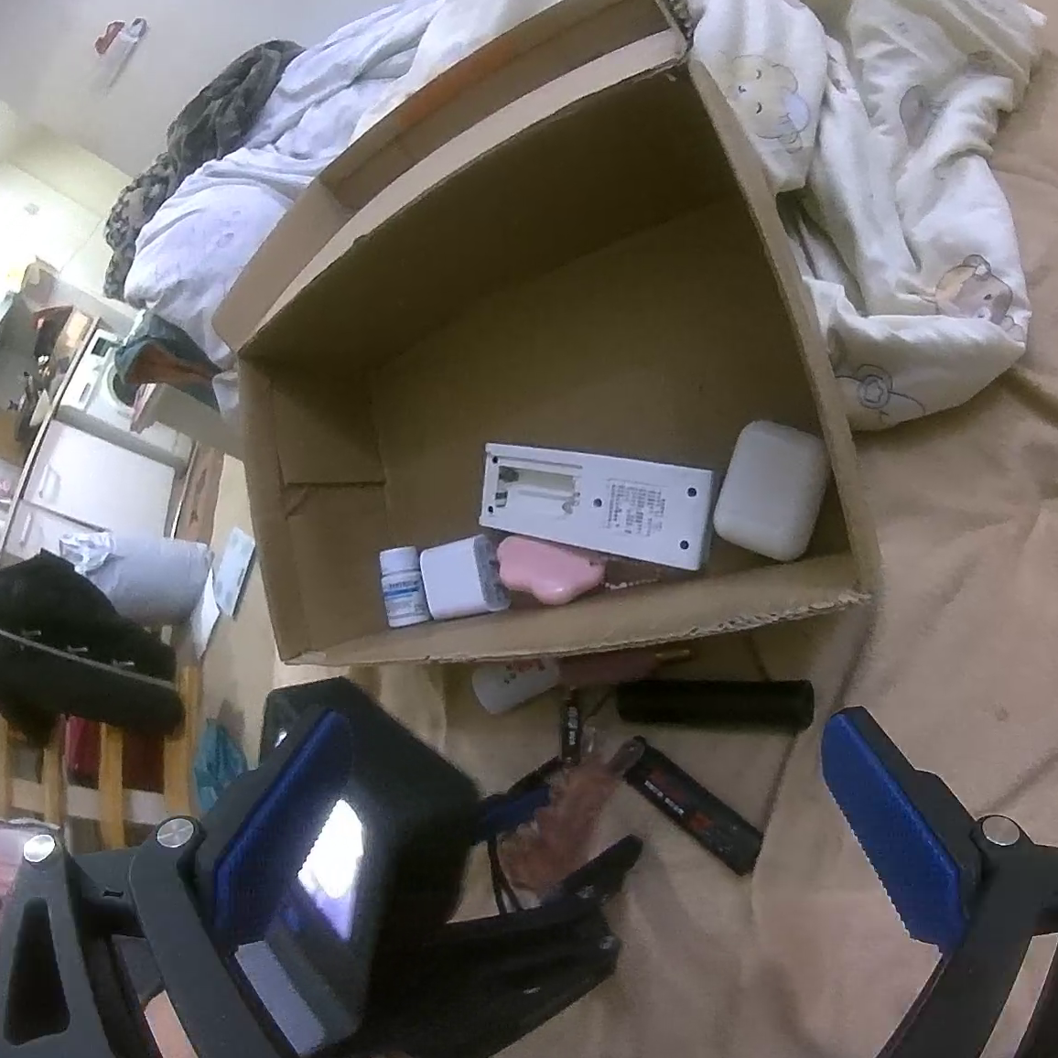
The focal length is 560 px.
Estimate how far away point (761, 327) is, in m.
0.23
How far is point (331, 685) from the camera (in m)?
0.17
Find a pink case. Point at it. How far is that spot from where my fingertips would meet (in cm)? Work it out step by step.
Where the fingertips would meet: at (596, 707), depth: about 12.9 cm
Pink case: at (550, 573), depth: about 26.3 cm
Ahead = object depth - fingertip depth = 26.3 - 12.9 = 13.4 cm
Right of the fingertips: about -2.0 cm
Down from the fingertips: about -2.7 cm
Straight-line distance = sqrt(ahead^2 + right^2 + down^2) = sqrt(13.4^2 + (-2.0)^2 + (-2.7)^2) = 13.8 cm
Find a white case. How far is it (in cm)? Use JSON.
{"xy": [768, 489], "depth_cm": 22.1}
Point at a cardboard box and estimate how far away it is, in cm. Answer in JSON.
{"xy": [595, 632], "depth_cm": 19.0}
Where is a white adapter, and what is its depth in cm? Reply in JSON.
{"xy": [463, 577], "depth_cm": 29.3}
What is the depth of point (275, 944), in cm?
12.5
